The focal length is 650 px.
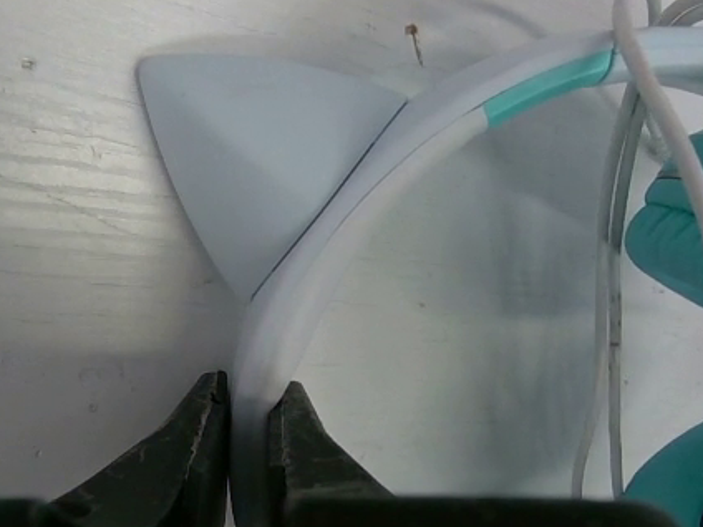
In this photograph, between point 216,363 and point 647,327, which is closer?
point 216,363

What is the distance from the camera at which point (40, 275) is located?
0.121 meters

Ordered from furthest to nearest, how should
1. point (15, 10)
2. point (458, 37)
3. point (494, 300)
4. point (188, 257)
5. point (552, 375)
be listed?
1. point (552, 375)
2. point (494, 300)
3. point (458, 37)
4. point (188, 257)
5. point (15, 10)

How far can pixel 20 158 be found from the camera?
4.59 inches

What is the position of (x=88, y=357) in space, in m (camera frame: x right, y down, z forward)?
(-0.055, 0.019, 0.129)

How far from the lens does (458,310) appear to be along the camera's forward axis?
188 millimetres

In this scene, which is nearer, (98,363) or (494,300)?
(98,363)

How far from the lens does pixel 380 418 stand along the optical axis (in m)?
0.178

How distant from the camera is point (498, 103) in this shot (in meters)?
0.122

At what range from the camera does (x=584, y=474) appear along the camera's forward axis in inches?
9.32

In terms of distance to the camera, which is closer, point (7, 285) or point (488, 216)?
point (7, 285)

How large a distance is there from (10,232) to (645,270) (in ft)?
0.437

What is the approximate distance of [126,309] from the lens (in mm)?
133

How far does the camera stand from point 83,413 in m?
0.130

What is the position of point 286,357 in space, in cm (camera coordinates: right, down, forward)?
(-1.2, 1.7, 11.9)

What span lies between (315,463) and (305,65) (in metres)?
0.091

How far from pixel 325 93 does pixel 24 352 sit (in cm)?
7.9

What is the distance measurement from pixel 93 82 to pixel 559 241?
14.3 centimetres

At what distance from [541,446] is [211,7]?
170 millimetres

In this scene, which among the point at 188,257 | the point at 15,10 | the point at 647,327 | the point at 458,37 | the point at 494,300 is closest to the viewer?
the point at 15,10

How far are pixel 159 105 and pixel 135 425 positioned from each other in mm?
68

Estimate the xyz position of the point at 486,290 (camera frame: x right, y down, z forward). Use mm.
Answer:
(38, 8, 192)

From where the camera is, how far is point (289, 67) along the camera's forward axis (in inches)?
5.28
